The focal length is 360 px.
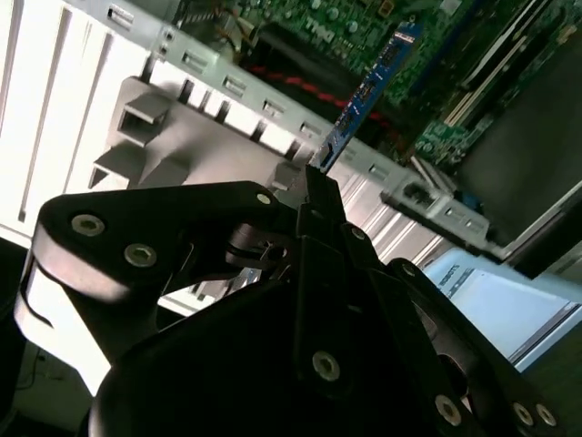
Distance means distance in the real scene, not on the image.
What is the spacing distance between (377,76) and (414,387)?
0.453 ft

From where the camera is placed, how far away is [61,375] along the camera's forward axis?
5.871 ft

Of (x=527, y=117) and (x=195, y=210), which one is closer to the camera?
(x=195, y=210)

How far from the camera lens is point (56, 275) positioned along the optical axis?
0.237ft

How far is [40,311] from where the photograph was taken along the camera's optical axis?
0.265 feet

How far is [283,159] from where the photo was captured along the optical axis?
0.37m

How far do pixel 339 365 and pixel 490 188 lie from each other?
288 millimetres

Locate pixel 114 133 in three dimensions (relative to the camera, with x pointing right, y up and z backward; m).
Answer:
(-0.180, 0.084, -0.366)

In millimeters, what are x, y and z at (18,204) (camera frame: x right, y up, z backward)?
(-323, 13, -424)

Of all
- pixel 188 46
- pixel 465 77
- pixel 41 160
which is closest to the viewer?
pixel 188 46

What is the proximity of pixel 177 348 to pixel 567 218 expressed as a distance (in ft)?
0.77

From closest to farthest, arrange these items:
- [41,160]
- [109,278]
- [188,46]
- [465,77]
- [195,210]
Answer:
[109,278] → [195,210] → [188,46] → [465,77] → [41,160]

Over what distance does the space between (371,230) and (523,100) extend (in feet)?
0.63

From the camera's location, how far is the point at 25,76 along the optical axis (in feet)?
1.14

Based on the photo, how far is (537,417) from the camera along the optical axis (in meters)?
0.08

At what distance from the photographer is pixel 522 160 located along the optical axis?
283mm

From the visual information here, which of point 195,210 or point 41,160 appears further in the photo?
point 41,160

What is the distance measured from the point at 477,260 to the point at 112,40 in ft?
1.39

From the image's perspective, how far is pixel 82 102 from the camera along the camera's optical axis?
35.7 cm

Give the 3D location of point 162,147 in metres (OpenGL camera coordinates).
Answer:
(-0.132, 0.070, -0.371)

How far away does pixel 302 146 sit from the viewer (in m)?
0.37

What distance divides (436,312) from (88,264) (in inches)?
3.74

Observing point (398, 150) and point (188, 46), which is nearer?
point (188, 46)
